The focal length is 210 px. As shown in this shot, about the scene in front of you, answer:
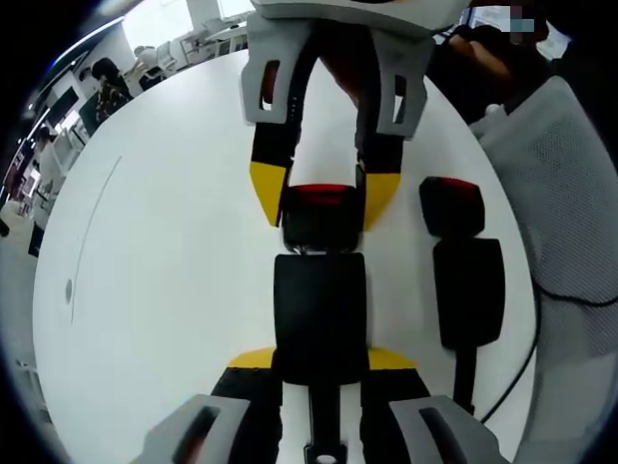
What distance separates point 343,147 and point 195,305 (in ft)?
0.61

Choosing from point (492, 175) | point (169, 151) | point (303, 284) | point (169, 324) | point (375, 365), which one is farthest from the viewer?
point (169, 151)

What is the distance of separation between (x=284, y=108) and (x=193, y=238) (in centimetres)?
12.6

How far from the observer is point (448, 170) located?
0.17m

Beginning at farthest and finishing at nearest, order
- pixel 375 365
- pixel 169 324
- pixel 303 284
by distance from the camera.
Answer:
pixel 169 324
pixel 303 284
pixel 375 365

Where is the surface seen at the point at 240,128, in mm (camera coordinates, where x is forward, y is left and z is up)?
(215, 80, 121)

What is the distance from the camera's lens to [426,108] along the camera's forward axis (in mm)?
218

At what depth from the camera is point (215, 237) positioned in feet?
0.52

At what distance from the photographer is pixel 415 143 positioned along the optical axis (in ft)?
0.61

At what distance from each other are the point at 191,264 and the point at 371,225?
144mm

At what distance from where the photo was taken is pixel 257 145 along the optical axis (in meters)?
0.10

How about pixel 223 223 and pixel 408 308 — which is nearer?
pixel 408 308

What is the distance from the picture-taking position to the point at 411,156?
0.586 ft

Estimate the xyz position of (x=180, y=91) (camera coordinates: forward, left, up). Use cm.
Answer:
(32.1, 28.3, 31.1)

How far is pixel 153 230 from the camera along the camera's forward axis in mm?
169

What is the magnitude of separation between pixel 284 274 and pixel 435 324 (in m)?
0.11

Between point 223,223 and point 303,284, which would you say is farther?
point 223,223

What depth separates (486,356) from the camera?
98mm

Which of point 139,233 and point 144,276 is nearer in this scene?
point 144,276

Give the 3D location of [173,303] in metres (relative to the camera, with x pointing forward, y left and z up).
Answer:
(0.137, 0.110, -0.055)

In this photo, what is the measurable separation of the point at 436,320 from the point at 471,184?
0.11 metres

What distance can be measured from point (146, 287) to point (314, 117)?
0.791 feet

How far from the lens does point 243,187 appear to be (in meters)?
0.18
